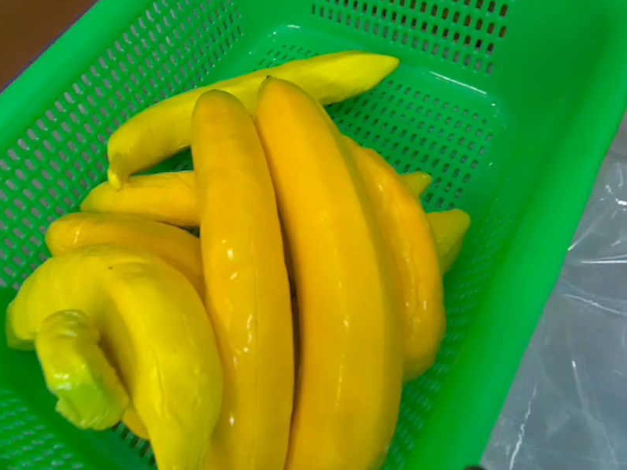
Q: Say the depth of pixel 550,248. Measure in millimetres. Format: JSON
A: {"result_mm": 215}
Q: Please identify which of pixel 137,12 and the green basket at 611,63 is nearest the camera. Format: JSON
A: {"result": "green basket at 611,63"}
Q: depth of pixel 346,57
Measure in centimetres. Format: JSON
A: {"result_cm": 35.2}
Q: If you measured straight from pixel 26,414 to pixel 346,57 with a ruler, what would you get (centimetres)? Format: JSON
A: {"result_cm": 27.4}
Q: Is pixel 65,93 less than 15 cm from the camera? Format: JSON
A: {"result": false}
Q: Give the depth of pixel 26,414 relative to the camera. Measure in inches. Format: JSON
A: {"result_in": 9.5}
